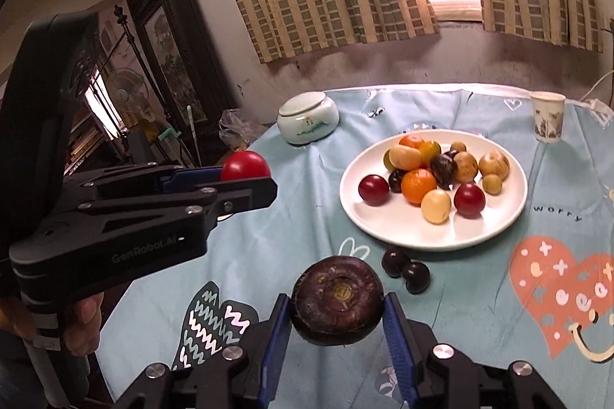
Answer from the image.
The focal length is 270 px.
left or right: which way does the dark brown ridged fruit at 338,295 go to reach the red fruit at 245,163? Answer: left
Looking at the gripper camera image, is the dark brown ridged fruit at 338,295 wider than 2.8 cm? Answer: yes
To get the red fruit at 245,163 onto the dark brown ridged fruit at 338,295, is the required image direction down or up? Answer: down
Toward the white plate at 398,223: must the red fruit at 245,163 shift left or right in the frame? Answer: right
Does the dark brown ridged fruit at 338,295 have to move farther from or closer to the camera to get to the white plate at 398,223? Answer: farther
depth relative to the camera, the red fruit at 245,163 vs the white plate at 398,223: farther or closer? Answer: closer
with the white plate at 398,223 as reference, is the dark brown ridged fruit at 338,295 up or down in the image Answer: down
